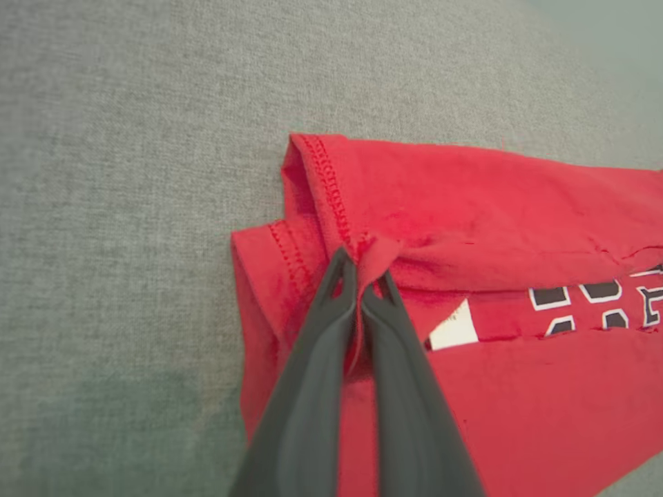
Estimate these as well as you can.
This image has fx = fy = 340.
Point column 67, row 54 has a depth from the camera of 11.3 cm.
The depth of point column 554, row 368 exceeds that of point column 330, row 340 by 8.5 cm.
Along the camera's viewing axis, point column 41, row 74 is 10.8 cm out.
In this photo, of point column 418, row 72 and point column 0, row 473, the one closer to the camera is point column 0, row 473.
